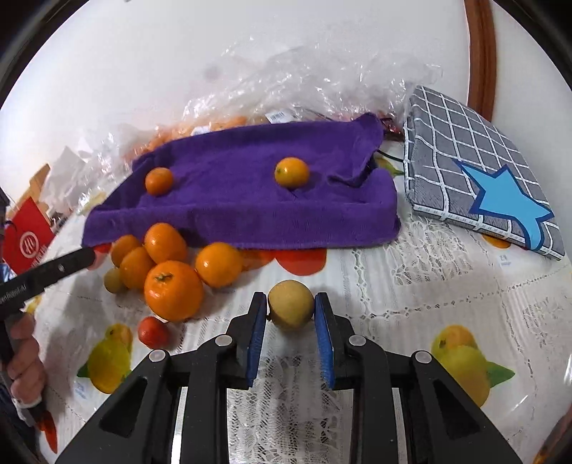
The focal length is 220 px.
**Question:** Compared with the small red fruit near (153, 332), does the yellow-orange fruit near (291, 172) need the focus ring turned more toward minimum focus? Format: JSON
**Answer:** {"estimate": "no"}

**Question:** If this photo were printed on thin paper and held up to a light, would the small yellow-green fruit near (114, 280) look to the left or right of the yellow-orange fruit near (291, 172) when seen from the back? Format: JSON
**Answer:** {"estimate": "right"}

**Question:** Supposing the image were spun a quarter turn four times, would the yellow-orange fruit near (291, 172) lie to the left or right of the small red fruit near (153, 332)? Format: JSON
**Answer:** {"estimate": "right"}

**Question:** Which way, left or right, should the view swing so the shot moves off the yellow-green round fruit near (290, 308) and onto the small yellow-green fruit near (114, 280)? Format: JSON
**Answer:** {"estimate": "left"}

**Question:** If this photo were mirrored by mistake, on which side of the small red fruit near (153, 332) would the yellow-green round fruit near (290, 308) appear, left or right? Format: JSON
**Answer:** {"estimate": "left"}

